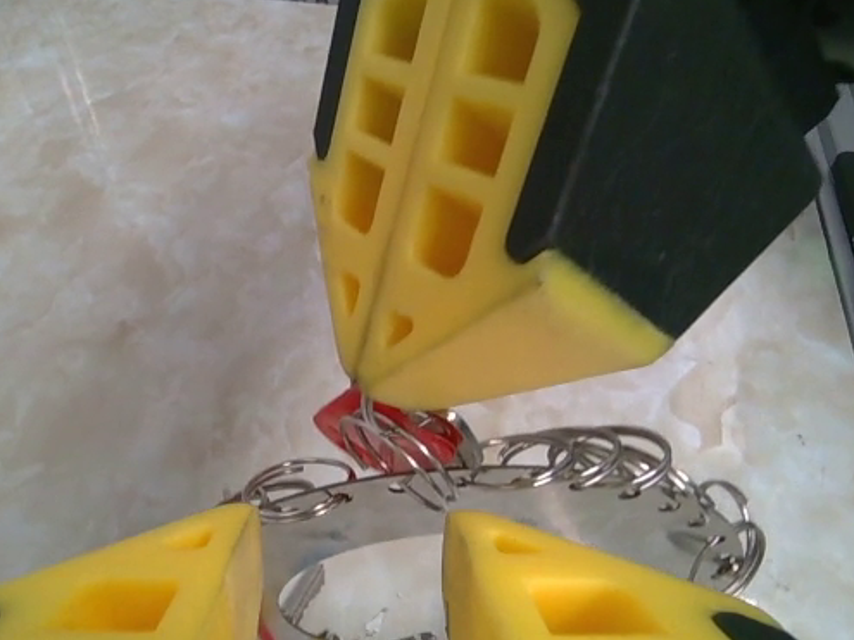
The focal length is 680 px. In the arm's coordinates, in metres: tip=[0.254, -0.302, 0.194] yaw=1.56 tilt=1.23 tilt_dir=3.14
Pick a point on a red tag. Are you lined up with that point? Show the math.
Red tag: at (430, 426)
Where the gripper would land if it went straight down: below the image
Error right in the image ≈ 0.013 m
Error up in the image ≈ 0.021 m
Image right, in the arm's axes = (cos(yaw), sin(yaw)) = (cos(1.56), sin(1.56)) = (0.011, 1.000)
Image up, in the arm's axes = (-sin(yaw), cos(yaw)) = (-1.000, 0.011)
Move = error right * image right + error up * image up = 0.013 * (0.011, 1.000) + 0.021 * (-1.000, 0.011) = (-0.021, 0.013) m
New position = tip + move = (0.254, -0.302) + (-0.021, 0.013) = (0.233, -0.289) m
Distance to move = sqrt((-0.021)^2 + 0.013^2) = 0.025 m
Lined up (within 0.02 m)? 0.025 >= 0.02, so no
